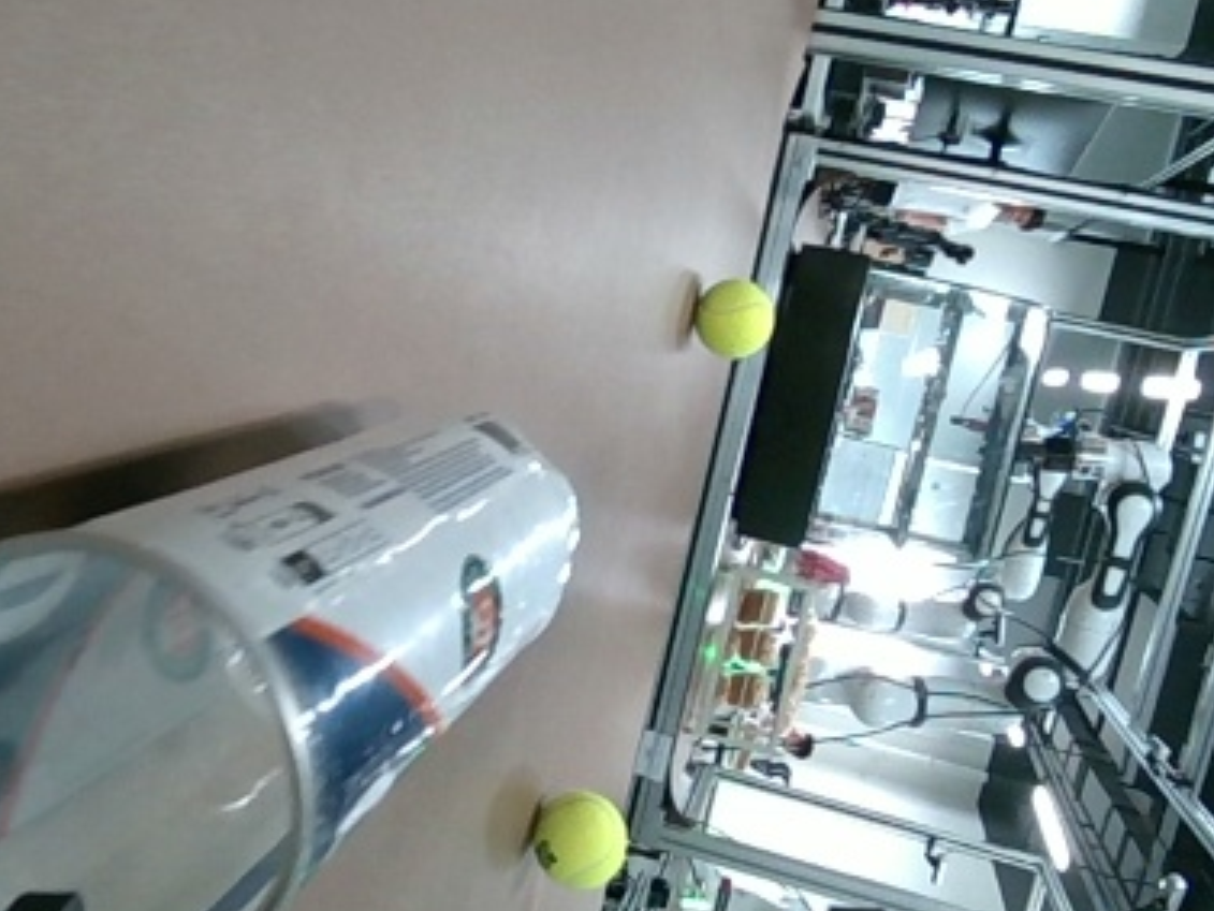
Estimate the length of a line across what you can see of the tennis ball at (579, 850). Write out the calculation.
Real size ≈ 6.6 cm
Edge pixels: (579, 793), (579, 886)
Size in pixels = 886 − 793 = 93 px
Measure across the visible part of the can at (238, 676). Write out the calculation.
Real size ≈ 6.9 cm
Edge pixels: (80, 528), (374, 803)
Size in pixels = √((374 − 80)² + (803 − 528)²) = 403 px
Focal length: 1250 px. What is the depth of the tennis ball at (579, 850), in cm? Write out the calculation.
Distance = focal length × real size ÷ size in pixels = 1250 × 6.6 ÷ 93 = 88.7 cm
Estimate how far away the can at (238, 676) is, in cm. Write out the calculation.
Distance = focal length × real size ÷ size in pixels = 1250 × 6.9 ÷ 403 = 21.4 cm
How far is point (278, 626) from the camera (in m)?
0.200
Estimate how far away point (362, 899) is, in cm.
49.8
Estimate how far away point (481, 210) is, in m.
0.441
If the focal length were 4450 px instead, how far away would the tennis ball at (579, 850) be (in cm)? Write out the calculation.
Distance = focal length × real size ÷ size in pixels = 4450 × 6.6 ÷ 93 = 315.8 cm
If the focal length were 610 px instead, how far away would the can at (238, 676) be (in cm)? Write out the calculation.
Distance = focal length × real size ÷ size in pixels = 610 × 6.9 ÷ 403 = 10.4 cm
